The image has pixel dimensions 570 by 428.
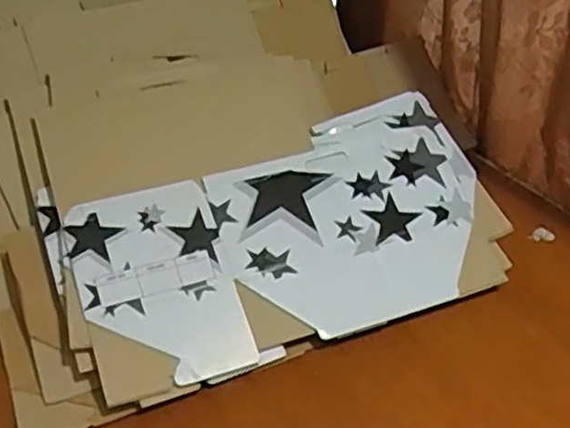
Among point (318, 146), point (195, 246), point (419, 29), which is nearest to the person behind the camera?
point (195, 246)

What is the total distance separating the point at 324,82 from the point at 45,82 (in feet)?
1.101

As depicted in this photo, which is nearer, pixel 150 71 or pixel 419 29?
pixel 150 71

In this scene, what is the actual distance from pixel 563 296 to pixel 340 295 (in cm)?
23.8

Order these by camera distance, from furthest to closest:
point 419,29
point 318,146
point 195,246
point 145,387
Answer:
1. point 419,29
2. point 318,146
3. point 195,246
4. point 145,387

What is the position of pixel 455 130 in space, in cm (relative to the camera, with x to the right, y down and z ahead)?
(24.4, -11.9, 100.4)

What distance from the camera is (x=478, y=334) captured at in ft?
2.238

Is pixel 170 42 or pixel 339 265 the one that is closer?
pixel 339 265

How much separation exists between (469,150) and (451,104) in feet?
0.243

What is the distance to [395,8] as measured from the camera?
99.7cm

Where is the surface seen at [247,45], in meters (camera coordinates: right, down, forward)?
(-0.045, -0.202, 0.849)

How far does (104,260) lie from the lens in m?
0.679

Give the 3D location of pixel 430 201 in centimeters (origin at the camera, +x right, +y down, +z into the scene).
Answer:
(15.8, -1.4, 76.7)

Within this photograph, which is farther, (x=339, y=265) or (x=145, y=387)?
(x=339, y=265)

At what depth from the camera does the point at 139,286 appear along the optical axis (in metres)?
0.675

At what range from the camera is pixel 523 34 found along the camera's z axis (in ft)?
2.689

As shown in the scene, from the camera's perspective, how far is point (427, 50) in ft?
3.348

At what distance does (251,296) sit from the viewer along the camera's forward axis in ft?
2.269

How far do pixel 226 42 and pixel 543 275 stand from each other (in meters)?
0.452

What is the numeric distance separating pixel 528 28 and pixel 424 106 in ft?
0.479

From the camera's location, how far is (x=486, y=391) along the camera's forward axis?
63.1 cm

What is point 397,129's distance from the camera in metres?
0.802

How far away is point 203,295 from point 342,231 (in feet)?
0.527
